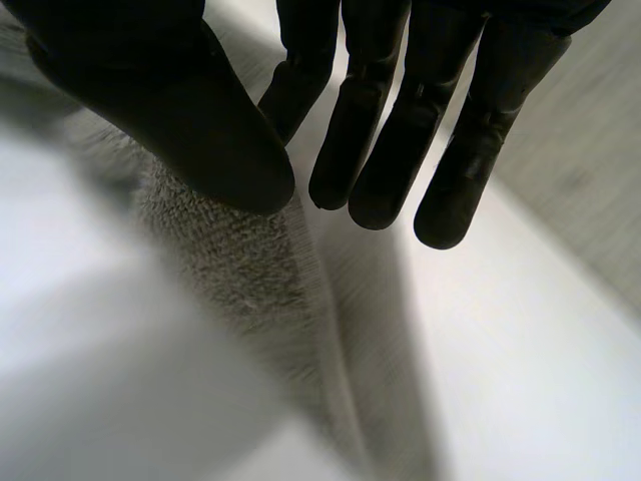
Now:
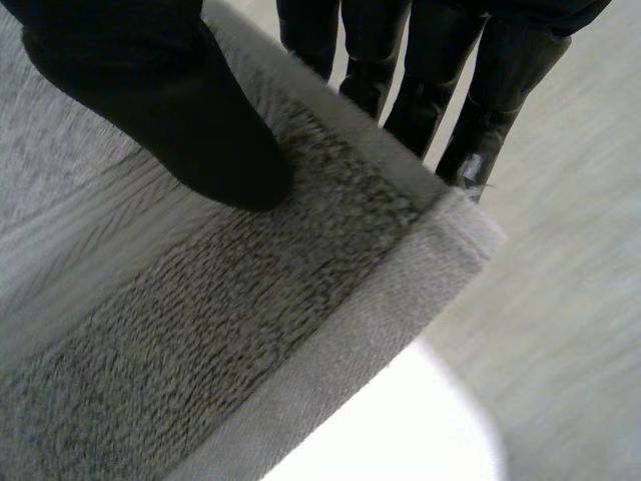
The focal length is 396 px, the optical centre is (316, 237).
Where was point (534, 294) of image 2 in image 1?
out of view
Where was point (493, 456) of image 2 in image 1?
out of view
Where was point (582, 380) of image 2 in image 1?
out of view
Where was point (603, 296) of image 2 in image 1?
out of view
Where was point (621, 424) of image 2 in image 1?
out of view
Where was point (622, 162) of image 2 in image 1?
out of view
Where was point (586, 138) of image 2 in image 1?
out of view
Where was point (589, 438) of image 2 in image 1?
out of view
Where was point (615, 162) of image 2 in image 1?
out of view
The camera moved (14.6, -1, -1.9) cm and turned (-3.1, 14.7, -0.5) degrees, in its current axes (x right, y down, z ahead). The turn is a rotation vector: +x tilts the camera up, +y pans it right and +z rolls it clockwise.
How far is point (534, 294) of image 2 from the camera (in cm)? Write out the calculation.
Same point in image 1: out of view, so can't triangulate
Estimated depth ≈ 53.2 cm
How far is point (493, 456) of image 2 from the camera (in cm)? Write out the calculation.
Same point in image 1: out of view, so can't triangulate
Estimated depth ≈ 49.2 cm
